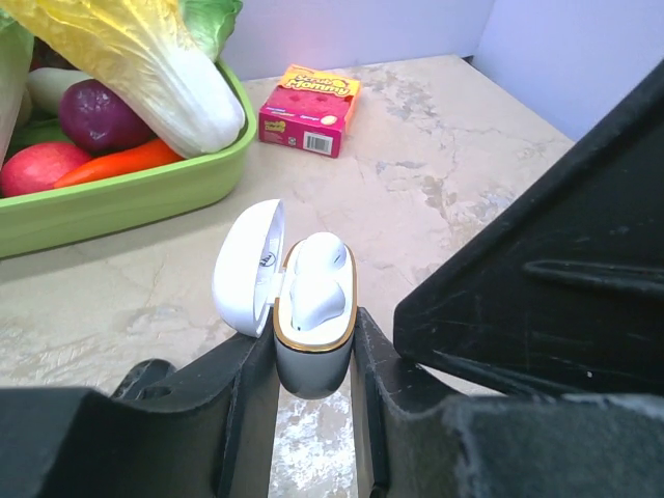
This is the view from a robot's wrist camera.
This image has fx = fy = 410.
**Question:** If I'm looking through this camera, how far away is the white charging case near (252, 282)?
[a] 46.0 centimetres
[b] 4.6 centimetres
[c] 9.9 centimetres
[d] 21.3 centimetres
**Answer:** c

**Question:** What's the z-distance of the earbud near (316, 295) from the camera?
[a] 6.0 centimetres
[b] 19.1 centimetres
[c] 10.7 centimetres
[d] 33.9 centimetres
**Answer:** c

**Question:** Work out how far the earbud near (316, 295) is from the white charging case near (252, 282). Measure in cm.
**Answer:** 1.8 centimetres.

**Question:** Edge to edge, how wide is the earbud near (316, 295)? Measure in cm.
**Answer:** 1.5 centimetres.

